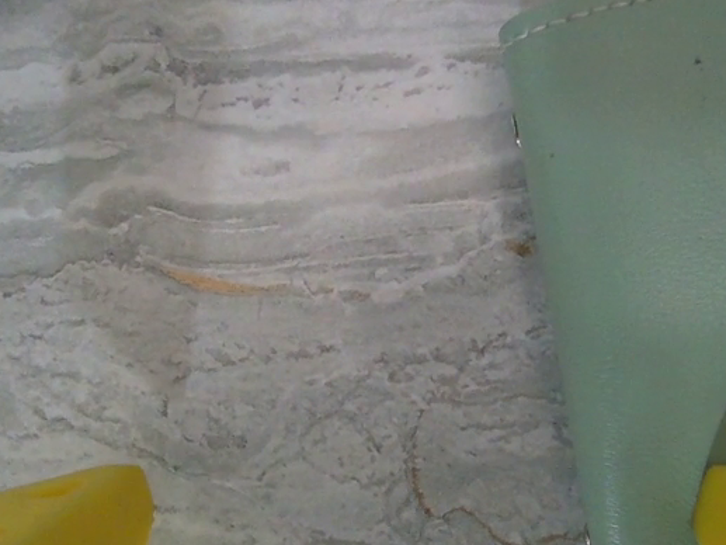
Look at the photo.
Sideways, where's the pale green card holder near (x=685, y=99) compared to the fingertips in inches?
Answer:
1.5 inches to the right
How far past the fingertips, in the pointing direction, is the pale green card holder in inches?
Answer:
about 0.7 inches
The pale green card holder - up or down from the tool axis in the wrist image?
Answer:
up
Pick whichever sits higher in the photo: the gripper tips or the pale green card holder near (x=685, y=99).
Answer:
the pale green card holder near (x=685, y=99)
